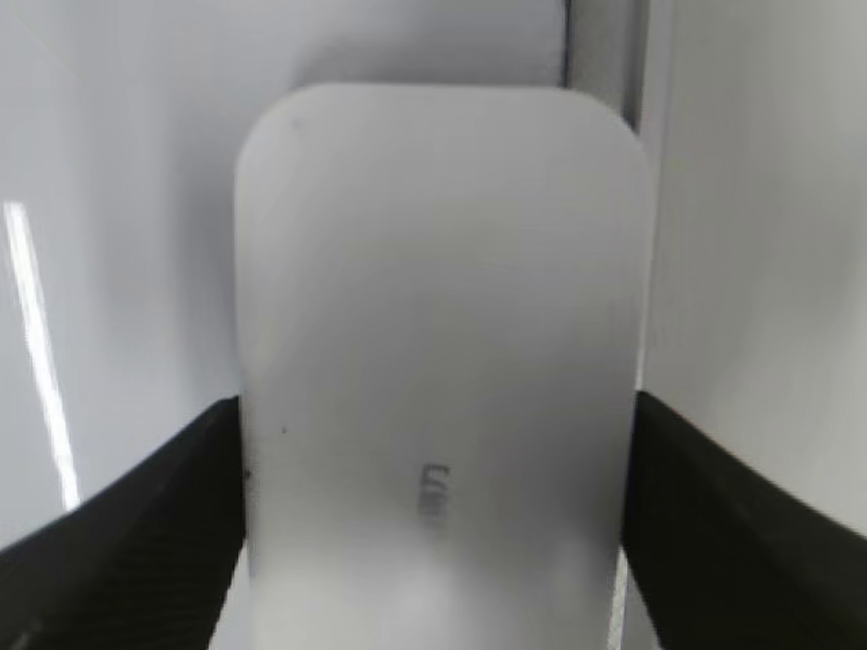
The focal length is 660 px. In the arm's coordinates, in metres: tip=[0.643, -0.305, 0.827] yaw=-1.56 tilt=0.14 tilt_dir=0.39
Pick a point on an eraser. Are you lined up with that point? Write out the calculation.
Eraser: pixel (434, 271)
Where the gripper would land: (430, 439)
Offset right in the picture ≈ 0.001 m
Offset up in the picture ≈ 0.035 m
Picture right, in the arm's axes = (cos(yaw), sin(yaw)) = (cos(-1.56), sin(-1.56)) = (0.011, -1.000)
Picture up, in the arm's axes = (-sin(yaw), cos(yaw)) = (1.000, 0.011)
Move = offset right × picture right + offset up × picture up = 0.001 × (0.011, -1.000) + 0.035 × (1.000, 0.011) = (0.035, -0.001) m
Goal = tip + move = (0.643, -0.305) + (0.035, -0.001) = (0.678, -0.306) m
Distance to move = √(0.035² + (-0.001)²) = 0.035 m
Lined up (within 0.02 m)? 0.035 ≥ 0.02, so no
